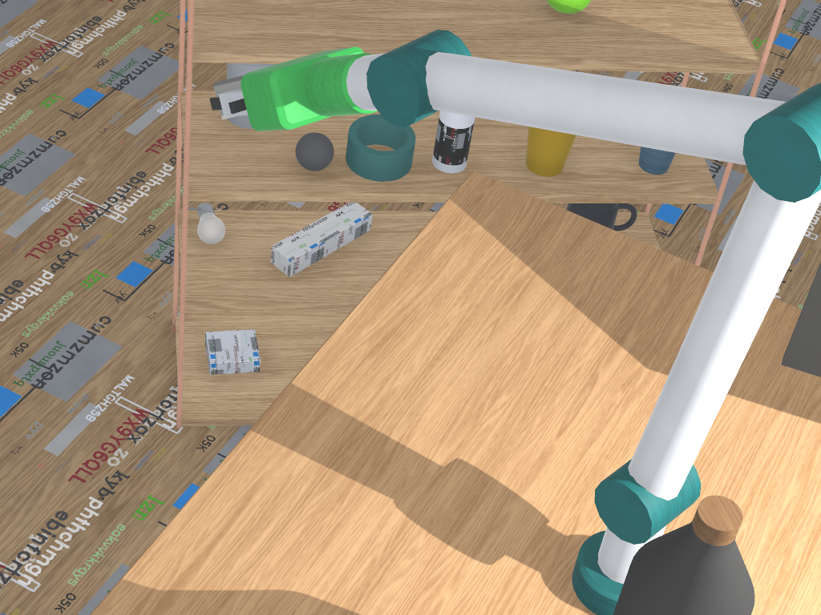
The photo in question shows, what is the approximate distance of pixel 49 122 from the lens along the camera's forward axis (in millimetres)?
3187

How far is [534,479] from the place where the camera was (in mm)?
1470

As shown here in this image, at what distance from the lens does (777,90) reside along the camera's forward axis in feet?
11.722

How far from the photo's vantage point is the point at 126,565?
2439mm

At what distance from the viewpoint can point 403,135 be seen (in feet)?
7.890

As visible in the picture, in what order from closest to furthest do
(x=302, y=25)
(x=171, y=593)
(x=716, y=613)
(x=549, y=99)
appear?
(x=716, y=613)
(x=549, y=99)
(x=171, y=593)
(x=302, y=25)

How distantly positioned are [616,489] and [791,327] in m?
0.464

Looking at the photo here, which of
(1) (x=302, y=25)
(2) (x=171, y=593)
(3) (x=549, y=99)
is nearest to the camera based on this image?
(3) (x=549, y=99)

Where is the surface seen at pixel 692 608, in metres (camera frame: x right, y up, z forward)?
(0.187, -0.200, 1.071)

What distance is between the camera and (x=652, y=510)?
49.83 inches

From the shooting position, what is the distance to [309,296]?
2.536 metres

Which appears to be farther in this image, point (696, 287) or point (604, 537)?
point (696, 287)

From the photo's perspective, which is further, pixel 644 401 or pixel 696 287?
pixel 696 287

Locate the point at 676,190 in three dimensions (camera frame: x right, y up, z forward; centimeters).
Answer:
(40.4, 17.7, 244.6)

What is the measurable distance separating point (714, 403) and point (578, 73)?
0.264 meters

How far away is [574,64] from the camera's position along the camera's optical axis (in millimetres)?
2240

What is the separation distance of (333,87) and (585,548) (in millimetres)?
444

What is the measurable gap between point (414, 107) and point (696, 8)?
1.238m

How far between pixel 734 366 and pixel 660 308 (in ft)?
1.636

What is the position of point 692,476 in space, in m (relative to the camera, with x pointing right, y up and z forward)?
(0.227, -0.136, 1.295)

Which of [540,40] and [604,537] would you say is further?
[540,40]

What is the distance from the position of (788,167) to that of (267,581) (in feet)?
1.927

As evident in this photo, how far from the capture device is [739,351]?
1149 mm
